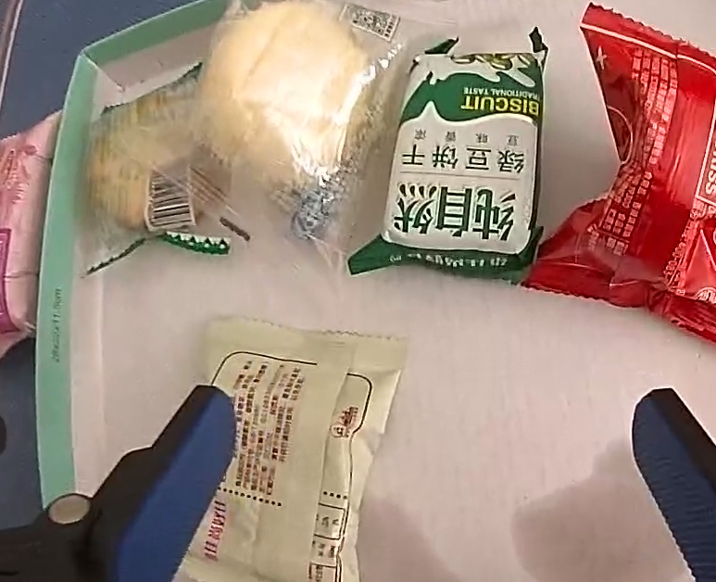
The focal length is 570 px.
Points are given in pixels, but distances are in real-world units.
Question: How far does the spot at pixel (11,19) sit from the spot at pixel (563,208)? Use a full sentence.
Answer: The spot at pixel (11,19) lies at a distance from the spot at pixel (563,208) of about 34.2 centimeters.

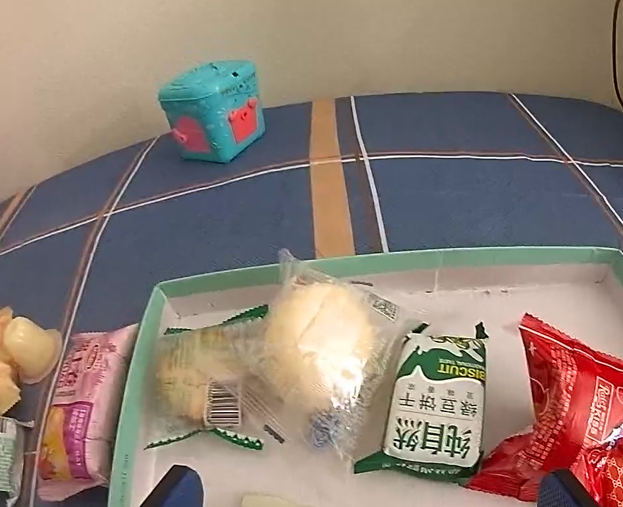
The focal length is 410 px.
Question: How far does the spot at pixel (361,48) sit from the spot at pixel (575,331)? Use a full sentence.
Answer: The spot at pixel (361,48) lies at a distance from the spot at pixel (575,331) of about 40.0 centimeters.

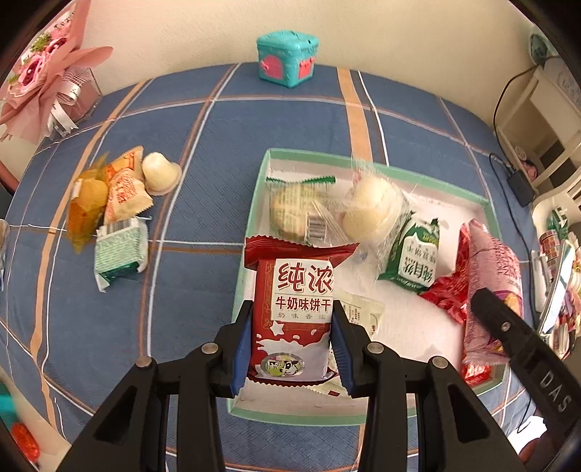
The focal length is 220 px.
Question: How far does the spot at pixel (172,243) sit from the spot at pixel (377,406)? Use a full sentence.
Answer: The spot at pixel (172,243) lies at a distance from the spot at pixel (377,406) of about 20.8 centimeters.

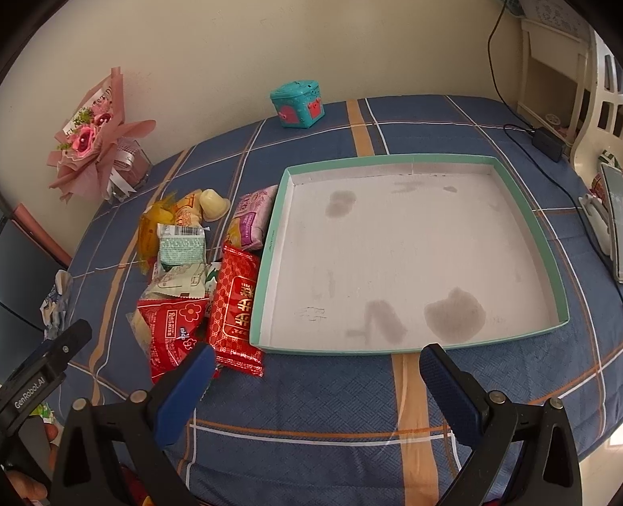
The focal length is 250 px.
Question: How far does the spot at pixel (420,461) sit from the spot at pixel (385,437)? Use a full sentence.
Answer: The spot at pixel (420,461) lies at a distance from the spot at pixel (385,437) of about 3.7 centimeters.

